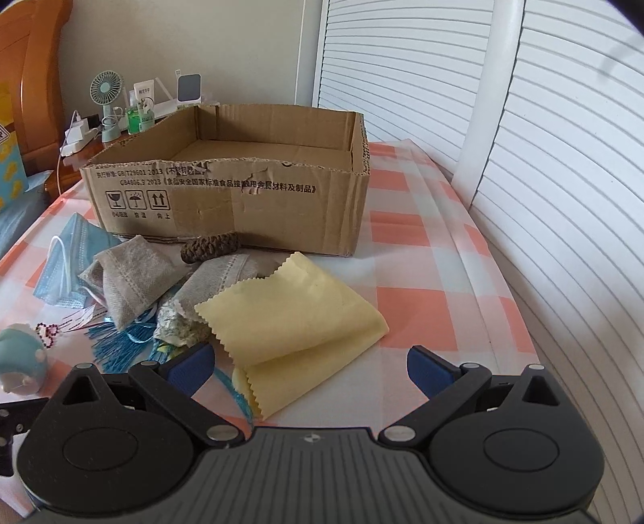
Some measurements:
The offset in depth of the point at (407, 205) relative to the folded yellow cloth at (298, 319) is 15.4 cm.
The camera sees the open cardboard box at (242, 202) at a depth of 21.5 cm.
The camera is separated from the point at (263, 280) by 18.1 cm.
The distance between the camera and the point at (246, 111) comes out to 38.6 cm.
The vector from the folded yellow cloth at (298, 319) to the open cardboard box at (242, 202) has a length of 10.3 cm.
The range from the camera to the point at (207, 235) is 23.9 cm.
